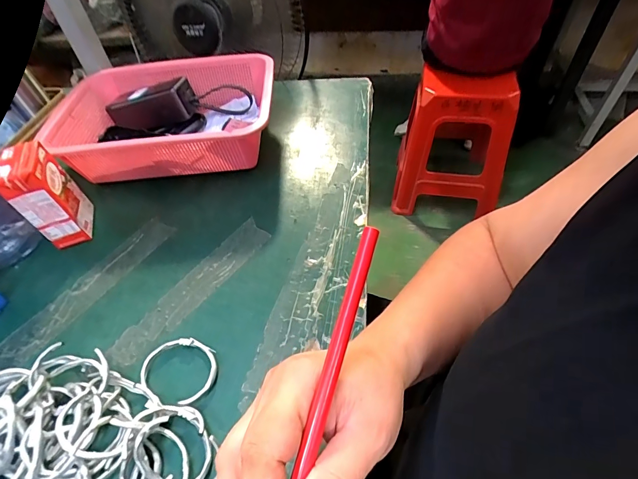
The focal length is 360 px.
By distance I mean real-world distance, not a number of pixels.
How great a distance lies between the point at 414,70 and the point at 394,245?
4.020 ft

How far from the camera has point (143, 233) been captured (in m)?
0.440

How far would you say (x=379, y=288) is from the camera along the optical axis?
3.954ft

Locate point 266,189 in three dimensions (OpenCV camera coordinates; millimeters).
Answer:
(-70, -66, 475)

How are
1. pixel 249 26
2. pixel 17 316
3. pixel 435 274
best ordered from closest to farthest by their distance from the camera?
pixel 435 274, pixel 17 316, pixel 249 26

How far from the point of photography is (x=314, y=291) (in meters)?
0.371

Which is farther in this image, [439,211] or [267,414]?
[439,211]

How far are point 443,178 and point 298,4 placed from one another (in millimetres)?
837

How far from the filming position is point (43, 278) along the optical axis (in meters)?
0.412

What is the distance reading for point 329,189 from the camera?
18.27 inches

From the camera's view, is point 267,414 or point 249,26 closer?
point 267,414

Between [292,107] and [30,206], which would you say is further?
[292,107]

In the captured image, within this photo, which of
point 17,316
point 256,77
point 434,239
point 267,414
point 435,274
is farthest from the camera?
point 434,239

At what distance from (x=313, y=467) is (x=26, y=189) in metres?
0.398

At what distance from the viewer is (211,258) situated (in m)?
0.410

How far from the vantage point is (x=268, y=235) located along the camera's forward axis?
426 mm

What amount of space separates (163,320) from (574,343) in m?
0.340

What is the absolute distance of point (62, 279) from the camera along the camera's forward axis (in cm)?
40.7

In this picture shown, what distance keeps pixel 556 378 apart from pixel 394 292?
1.056 metres

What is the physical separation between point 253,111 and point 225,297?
1.028 feet

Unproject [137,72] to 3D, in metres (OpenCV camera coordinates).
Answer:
(-0.284, -0.262, 0.559)

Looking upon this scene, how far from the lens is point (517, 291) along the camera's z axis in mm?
227

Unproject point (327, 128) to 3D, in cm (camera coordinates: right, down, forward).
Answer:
(1.2, -16.8, 54.0)
